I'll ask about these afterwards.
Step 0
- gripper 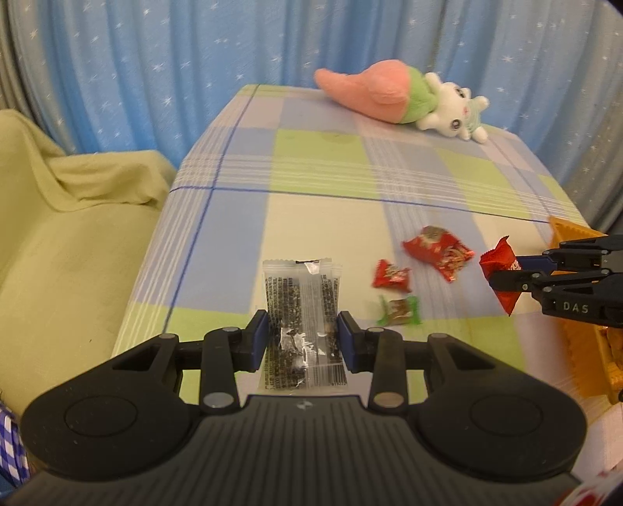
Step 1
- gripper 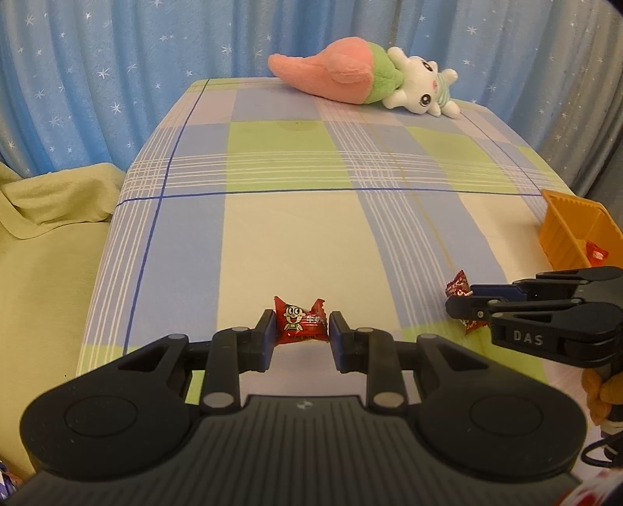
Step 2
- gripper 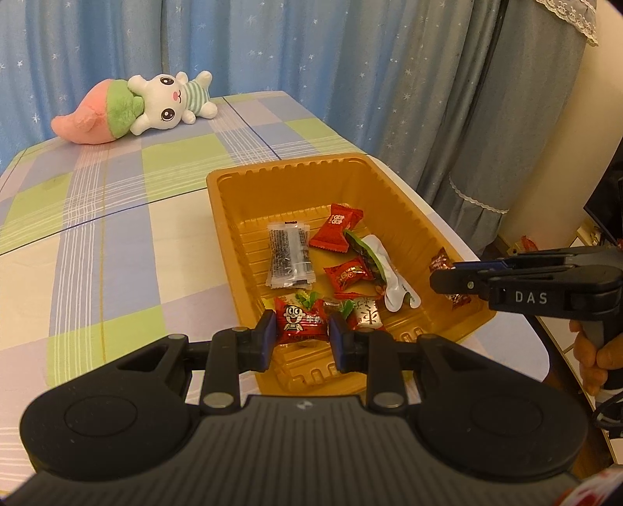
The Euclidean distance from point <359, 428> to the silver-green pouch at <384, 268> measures 0.25 metres.
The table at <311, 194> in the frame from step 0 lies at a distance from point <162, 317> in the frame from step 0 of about 0.23 metres.
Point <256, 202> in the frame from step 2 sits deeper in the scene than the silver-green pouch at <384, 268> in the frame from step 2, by 0.06 metres.
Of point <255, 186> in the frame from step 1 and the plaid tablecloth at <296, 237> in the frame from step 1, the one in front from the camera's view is the plaid tablecloth at <296, 237> in the frame from step 1.
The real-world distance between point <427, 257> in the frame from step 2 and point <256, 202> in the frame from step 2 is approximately 0.21 metres.
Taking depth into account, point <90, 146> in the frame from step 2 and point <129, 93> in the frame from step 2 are 0.15 metres apart.
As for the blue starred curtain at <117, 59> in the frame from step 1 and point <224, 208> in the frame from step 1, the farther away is the blue starred curtain at <117, 59> in the frame from step 1.
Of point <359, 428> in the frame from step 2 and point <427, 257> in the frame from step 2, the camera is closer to point <359, 428> in the frame from step 2.
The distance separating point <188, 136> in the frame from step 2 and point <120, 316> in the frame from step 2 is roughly 0.39 metres.
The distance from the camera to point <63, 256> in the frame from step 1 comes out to 0.61 metres.
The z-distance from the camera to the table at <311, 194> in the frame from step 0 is 0.37 metres.
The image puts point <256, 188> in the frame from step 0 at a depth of 0.37 metres.
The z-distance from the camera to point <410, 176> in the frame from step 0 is 0.42 metres.
